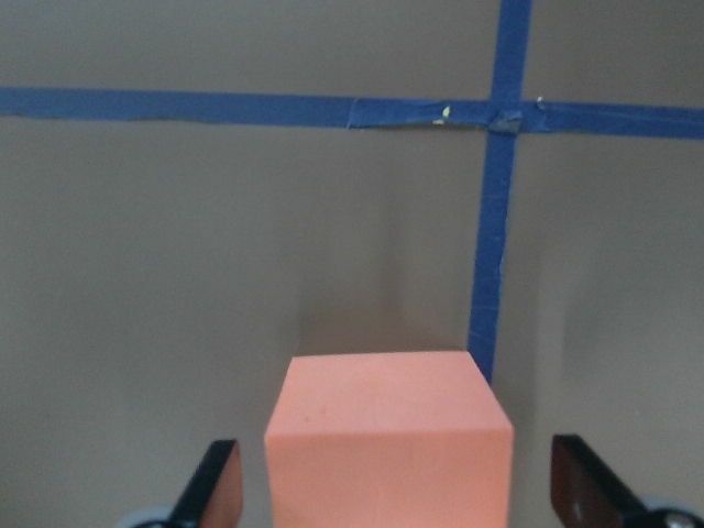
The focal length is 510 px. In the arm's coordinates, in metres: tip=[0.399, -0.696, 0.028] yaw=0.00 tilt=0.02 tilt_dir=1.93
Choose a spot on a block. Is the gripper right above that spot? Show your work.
Block: at (387, 435)
Spot straight below the gripper: (392, 449)
Offset right in the image ≈ -0.003 m
Offset up in the image ≈ 0.021 m
Image right, in the arm's axes = (cos(yaw), sin(yaw)) = (cos(0.00), sin(0.00)) = (1.000, 0.000)
Image up, in the arm's axes = (-sin(yaw), cos(yaw)) = (0.000, 1.000)
Move = offset right × image right + offset up × image up = -0.003 × (1.000, 0.000) + 0.021 × (0.000, 1.000) = (-0.003, 0.021) m
New position = tip + move = (0.399, -0.696) + (-0.003, 0.021) = (0.396, -0.675) m
Length of the move = √((-0.003)² + 0.021²) = 0.021 m
Lined up (within 0.02 m)? 0.021 ≥ 0.02, so no
